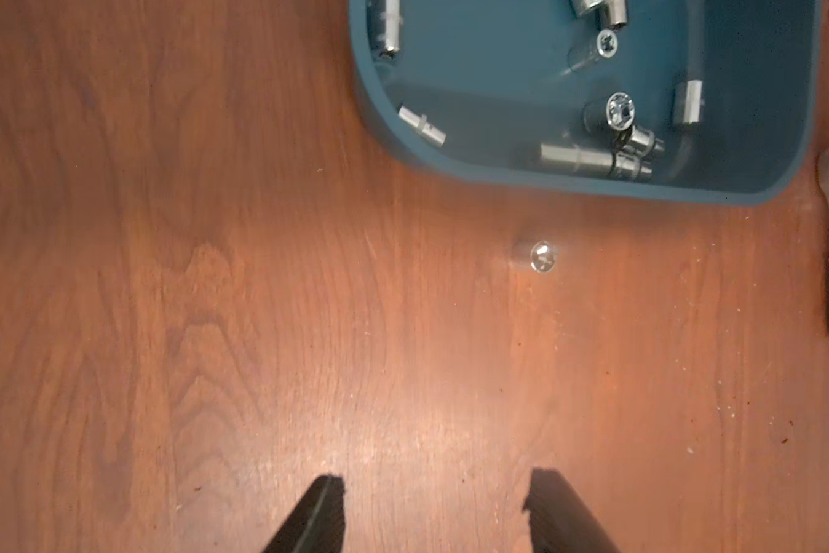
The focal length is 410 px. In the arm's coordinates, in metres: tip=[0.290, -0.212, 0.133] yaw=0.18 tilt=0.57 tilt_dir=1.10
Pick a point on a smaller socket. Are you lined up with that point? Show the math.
Smaller socket: pixel (591, 50)
Where the gripper would land: (354, 345)
Offset right in the picture ≈ 0.127 m
Offset up in the picture ≈ 0.149 m
Picture right, in the arm's axes = (cos(yaw), sin(yaw)) = (cos(0.18), sin(0.18)) = (0.984, 0.179)
Picture up, in the arm's axes = (-sin(yaw), cos(yaw)) = (-0.179, 0.984)
Move = offset right × picture right + offset up × picture up = 0.127 × (0.984, 0.179) + 0.149 × (-0.179, 0.984) = (0.098, 0.169) m
New position = tip + move = (0.290, -0.212) + (0.098, 0.169) = (0.388, -0.043) m
Length of the move = √(0.098² + 0.169²) = 0.195 m
Lined up (within 0.02 m)? 0.195 ≥ 0.02, so no
